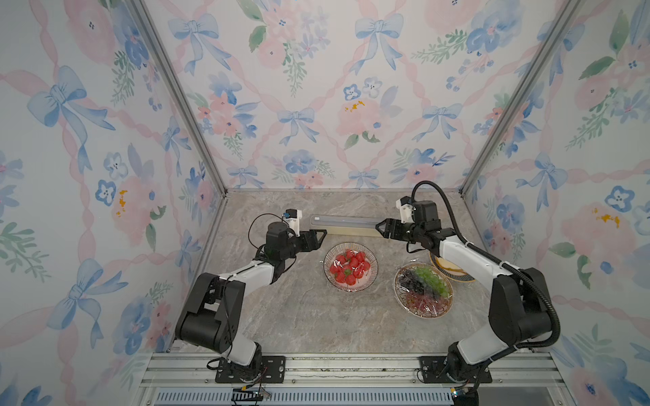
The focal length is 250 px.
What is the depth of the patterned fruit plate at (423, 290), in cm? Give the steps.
Real size ~ 20.2 cm
Endpoints: (423, 262), (423, 318)
Size in pixels = 318 - 262 = 56 px
Depth = focal length * real size / size in pixels = 250 * 20.2 / 56 = 90.2 cm
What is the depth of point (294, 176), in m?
1.213
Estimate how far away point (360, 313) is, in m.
0.867
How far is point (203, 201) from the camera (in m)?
1.113
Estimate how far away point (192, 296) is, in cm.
47.4
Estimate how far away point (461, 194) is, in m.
1.246
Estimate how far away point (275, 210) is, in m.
1.154
